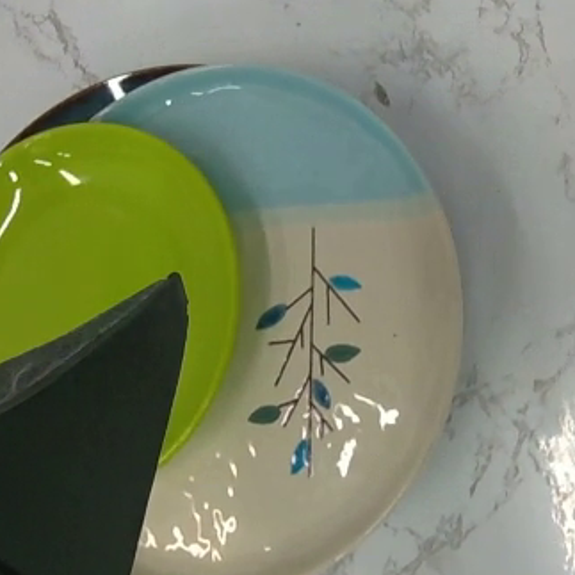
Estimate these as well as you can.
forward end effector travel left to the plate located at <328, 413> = 2.5 centimetres
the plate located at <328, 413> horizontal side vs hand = left
